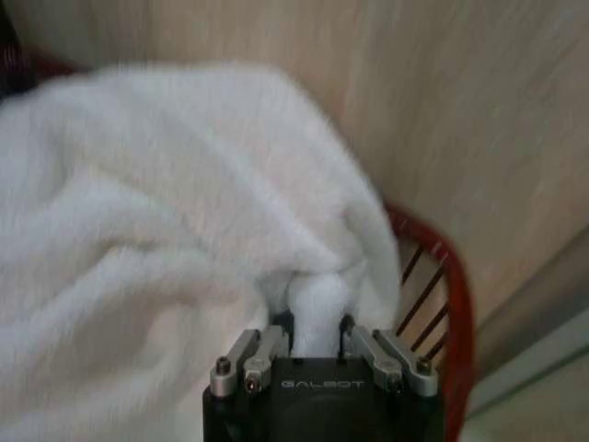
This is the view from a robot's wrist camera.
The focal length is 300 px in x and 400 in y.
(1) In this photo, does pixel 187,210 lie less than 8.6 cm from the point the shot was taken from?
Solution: No.
